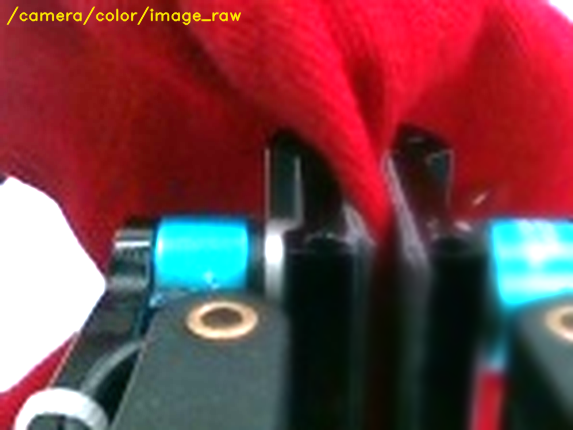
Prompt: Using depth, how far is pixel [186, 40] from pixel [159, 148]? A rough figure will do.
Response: Around 2 centimetres

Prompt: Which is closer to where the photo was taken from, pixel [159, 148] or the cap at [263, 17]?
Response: The cap at [263, 17]

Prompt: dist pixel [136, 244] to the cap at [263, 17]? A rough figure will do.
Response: Around 3 centimetres

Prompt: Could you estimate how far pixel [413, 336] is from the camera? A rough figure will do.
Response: Around 8 centimetres

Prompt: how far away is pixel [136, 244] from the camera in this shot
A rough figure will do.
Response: Around 9 centimetres

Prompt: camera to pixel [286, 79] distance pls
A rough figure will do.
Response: Around 9 centimetres

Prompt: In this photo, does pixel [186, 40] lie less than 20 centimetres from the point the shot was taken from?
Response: Yes

